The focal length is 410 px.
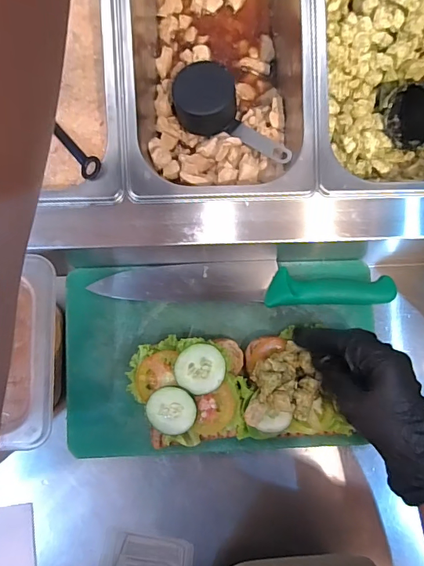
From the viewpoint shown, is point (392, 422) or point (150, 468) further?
point (150, 468)

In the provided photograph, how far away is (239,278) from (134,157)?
15.6 centimetres

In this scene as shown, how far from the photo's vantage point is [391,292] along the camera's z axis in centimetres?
41.7

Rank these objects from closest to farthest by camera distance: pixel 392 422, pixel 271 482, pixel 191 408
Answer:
pixel 392 422 < pixel 191 408 < pixel 271 482

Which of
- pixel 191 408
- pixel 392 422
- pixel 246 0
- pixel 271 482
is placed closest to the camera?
pixel 392 422

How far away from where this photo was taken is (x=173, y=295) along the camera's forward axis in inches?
17.48

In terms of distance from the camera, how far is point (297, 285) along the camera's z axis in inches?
16.50

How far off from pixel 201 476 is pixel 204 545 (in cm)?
7.2

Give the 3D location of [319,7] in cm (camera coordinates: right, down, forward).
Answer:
(9.9, -24.0, 40.4)

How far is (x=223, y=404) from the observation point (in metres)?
0.395

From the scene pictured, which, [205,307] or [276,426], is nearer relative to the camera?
[276,426]

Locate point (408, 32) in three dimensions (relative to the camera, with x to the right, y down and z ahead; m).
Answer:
(0.204, -0.250, 0.454)

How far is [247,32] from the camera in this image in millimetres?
494

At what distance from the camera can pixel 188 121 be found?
44.8cm

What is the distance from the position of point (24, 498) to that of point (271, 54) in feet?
1.800

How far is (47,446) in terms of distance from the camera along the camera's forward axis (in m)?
0.436

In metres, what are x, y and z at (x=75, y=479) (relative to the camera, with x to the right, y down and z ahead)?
(-0.150, 0.220, 0.436)

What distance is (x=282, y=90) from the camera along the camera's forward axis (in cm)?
46.5

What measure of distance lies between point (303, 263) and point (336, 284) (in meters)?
0.053

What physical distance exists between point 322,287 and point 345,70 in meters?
0.237

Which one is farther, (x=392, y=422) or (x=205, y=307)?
(x=205, y=307)

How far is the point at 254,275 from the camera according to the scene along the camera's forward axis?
0.447m

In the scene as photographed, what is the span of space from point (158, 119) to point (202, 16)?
0.135m
